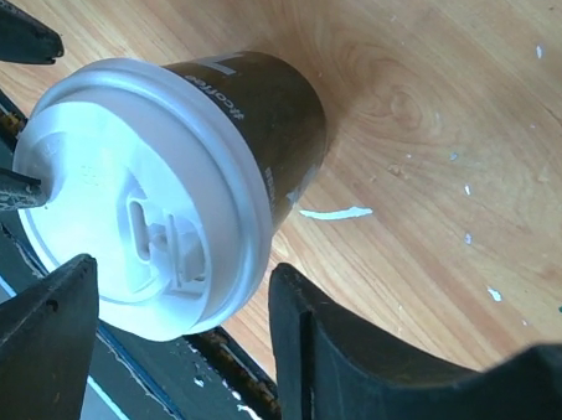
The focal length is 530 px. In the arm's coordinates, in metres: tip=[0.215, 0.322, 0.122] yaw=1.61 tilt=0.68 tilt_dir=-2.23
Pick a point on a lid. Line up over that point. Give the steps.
Lid: at (140, 196)
Going straight down, the gripper lands at: (181, 268)
Offset right in the image ≈ -0.012 m
Offset up in the image ≈ 0.020 m
Image right, in the arm's axes = (cos(yaw), sin(yaw)) = (cos(1.61), sin(1.61)) = (-0.039, 0.999)
Image up, in the arm's axes = (-sin(yaw), cos(yaw)) = (-0.999, -0.039)
Move = offset right × image right + offset up × image up = -0.012 × (-0.039, 0.999) + 0.020 × (-0.999, -0.039) = (-0.020, -0.013) m
New position = tip + move = (0.215, 0.322) + (-0.020, -0.013) = (0.195, 0.309) m
Distance to move = √((-0.020)² + (-0.013)²) = 0.024 m
Lined up before moving (within 0.02 m)? 0.024 ≥ 0.02, so no
